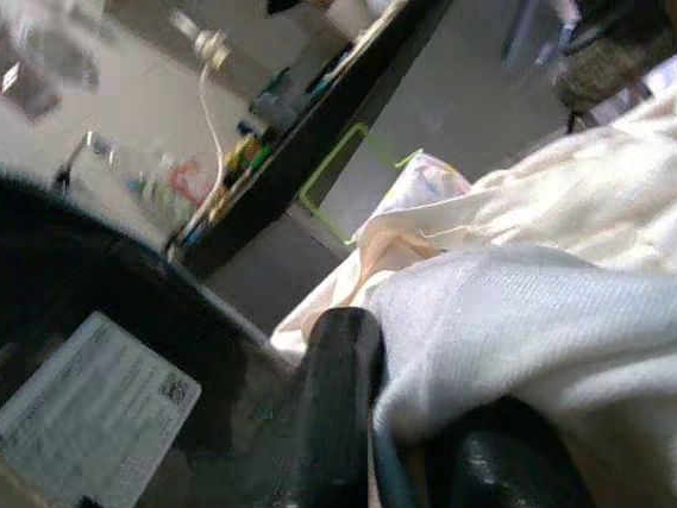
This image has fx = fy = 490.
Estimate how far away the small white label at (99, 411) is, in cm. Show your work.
Actual span ≈ 6.1 cm
Endpoints: (42, 491), (145, 347)
Apparent span = √((145 − 42)² + (491 − 347)²) = 177 px
Depth = focal length × actual span ÷ apparent span = 490 × 6.1 ÷ 177 = 16.9 cm
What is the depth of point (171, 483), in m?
0.184
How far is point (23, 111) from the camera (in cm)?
94.2
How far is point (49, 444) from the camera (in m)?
0.160
